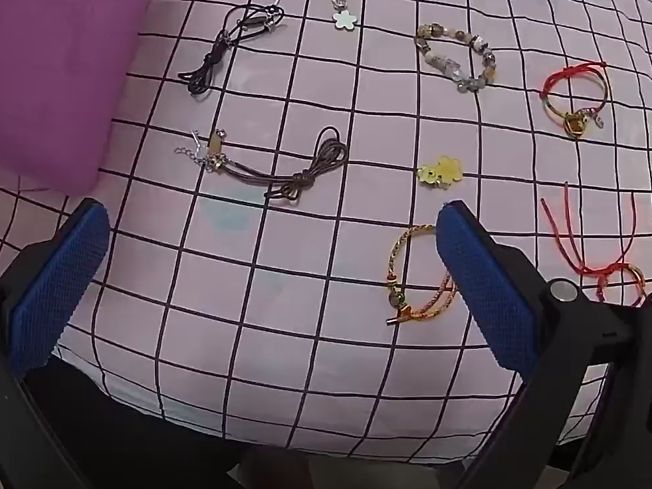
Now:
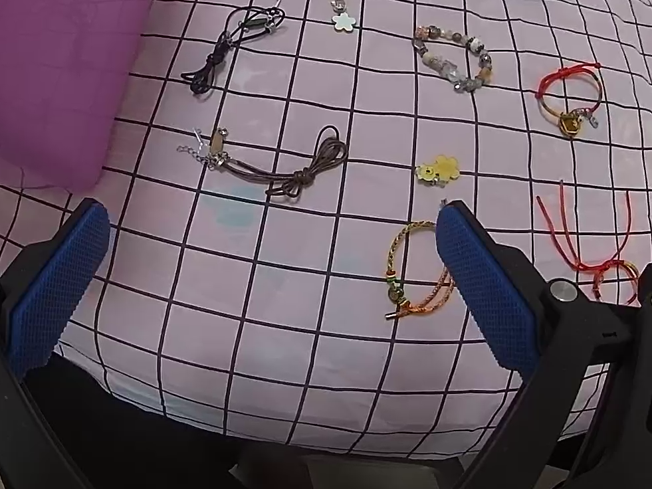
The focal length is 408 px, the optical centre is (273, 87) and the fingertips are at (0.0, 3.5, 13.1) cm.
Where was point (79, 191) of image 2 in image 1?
[76, 193]
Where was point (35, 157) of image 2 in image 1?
[30, 161]
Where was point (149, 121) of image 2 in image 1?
[146, 122]
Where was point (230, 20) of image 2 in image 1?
[229, 19]
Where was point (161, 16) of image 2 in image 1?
[158, 15]
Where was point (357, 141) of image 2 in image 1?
[358, 142]
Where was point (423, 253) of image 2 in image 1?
[425, 257]
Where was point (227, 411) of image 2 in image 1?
[226, 415]
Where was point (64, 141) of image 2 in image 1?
[61, 143]
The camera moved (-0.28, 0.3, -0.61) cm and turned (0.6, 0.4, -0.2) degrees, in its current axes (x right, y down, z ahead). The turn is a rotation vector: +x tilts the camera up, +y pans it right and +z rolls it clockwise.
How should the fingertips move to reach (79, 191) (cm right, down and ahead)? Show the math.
Match in image 1: (76, 193)
Lens distortion: too large to triangulate
Estimated depth ≈ 25.4 cm
Right of the camera ≈ -13.5 cm
Down from the camera ≈ 7.2 cm
Offset = (right, down, depth) − fingertips = (-13.5, 7.2, 25.4) − (0.0, 3.5, 13.1) = (-13.5, 3.7, 12.3) cm
Between the fingers? no
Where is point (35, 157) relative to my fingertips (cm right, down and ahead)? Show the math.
Match in image 1: (30, 161)
Lens distortion: too large to triangulate
Estimated depth ≈ 19.3 cm
Right of the camera ≈ -13.0 cm
Down from the camera ≈ 3.8 cm
Offset = (right, down, depth) − fingertips = (-13.0, 3.8, 19.3) − (0.0, 3.5, 13.1) = (-13.0, 0.3, 6.2) cm
Between the fingers? no
